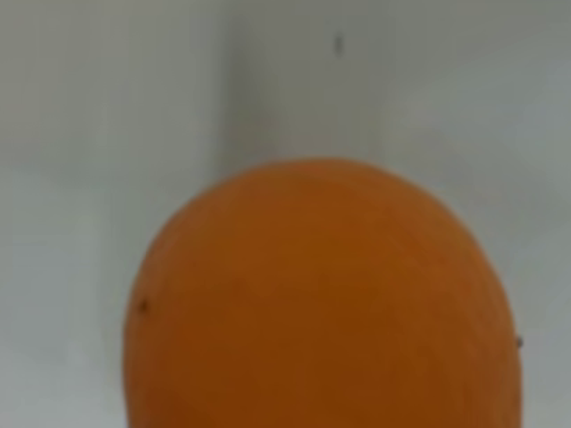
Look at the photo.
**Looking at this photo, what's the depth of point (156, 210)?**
About 0.18 meters.

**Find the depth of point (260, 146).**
About 0.18 meters.

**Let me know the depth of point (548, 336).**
About 0.18 meters.

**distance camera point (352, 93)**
About 0.17 meters.

